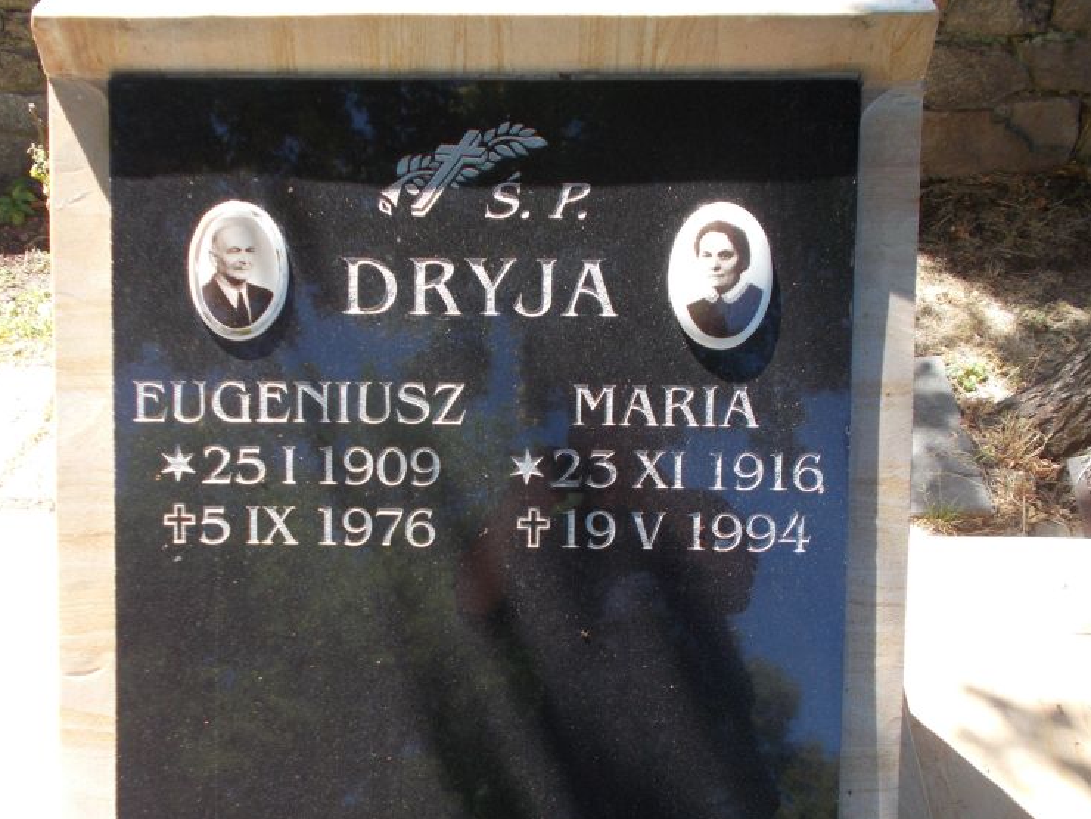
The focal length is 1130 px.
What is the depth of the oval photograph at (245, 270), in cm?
92.5
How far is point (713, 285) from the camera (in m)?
0.906
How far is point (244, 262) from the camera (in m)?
0.919
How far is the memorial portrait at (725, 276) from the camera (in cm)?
91.2
